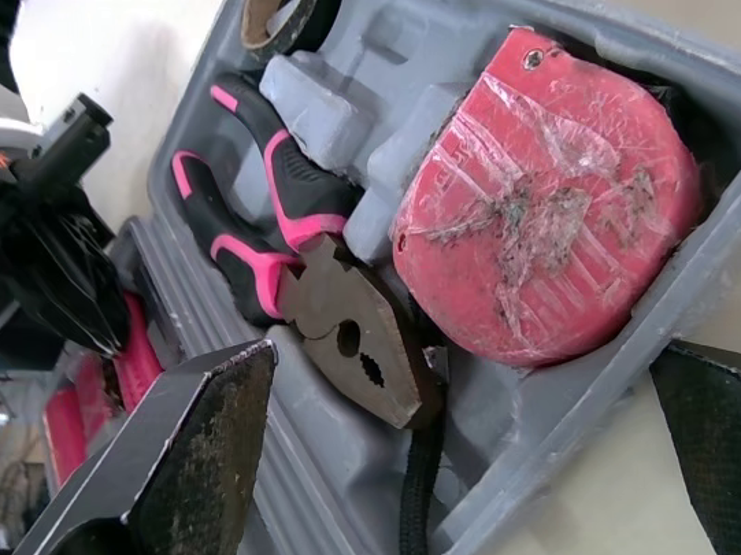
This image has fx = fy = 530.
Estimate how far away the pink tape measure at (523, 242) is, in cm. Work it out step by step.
True size ≈ 5.3 cm
Opposite edges: (456, 343), (632, 82)
Size in pixels = √((632 - 456)² + (343 - 82)²) = 315 px
Distance from the camera = focal length × true size / size in pixels = 530 × 5.3 / 315 = 8.9 cm
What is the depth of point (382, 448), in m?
0.121
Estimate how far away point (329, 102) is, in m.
0.143
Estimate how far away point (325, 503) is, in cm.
11.6
